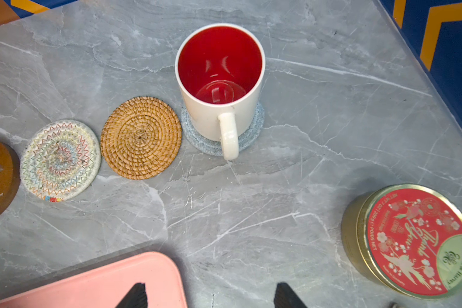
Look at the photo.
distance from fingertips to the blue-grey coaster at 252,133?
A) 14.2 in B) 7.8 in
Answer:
B) 7.8 in
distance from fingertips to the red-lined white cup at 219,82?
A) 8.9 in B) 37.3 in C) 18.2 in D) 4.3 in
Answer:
A) 8.9 in
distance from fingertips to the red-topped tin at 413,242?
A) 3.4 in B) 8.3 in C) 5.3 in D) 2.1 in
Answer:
B) 8.3 in
